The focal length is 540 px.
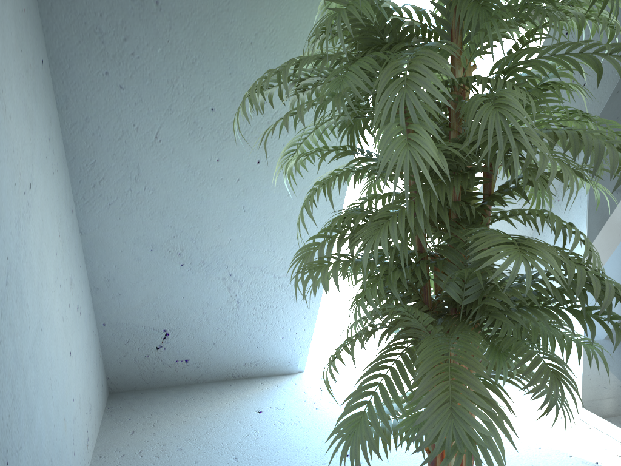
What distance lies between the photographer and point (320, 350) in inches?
139

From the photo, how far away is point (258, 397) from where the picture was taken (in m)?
2.90

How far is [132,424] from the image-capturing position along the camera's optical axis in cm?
259

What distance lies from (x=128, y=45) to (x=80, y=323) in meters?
1.09

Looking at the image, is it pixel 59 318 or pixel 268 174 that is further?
pixel 268 174

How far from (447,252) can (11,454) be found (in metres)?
1.08

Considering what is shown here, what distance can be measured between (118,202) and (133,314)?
69 centimetres

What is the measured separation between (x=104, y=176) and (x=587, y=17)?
5.47ft

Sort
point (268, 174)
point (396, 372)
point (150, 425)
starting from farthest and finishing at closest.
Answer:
point (150, 425)
point (268, 174)
point (396, 372)

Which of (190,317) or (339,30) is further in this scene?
(190,317)

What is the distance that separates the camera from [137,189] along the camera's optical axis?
2126 millimetres

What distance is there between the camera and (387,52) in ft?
3.88

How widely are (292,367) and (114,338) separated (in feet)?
3.43

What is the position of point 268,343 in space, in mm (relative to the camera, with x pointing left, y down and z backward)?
(235, 617, -2998)

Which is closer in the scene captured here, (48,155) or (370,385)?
(370,385)

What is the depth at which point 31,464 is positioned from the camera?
133 cm

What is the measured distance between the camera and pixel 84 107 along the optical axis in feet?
6.09

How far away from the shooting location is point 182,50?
1.80 m

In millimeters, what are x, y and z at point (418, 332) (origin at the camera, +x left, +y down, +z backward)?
(-264, 242, -1310)

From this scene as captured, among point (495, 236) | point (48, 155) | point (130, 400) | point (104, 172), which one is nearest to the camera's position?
point (495, 236)

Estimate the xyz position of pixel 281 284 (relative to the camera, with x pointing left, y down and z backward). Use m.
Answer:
(0.15, 0.26, -2.69)

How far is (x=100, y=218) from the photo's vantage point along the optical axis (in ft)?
7.15

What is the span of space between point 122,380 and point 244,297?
2.87ft
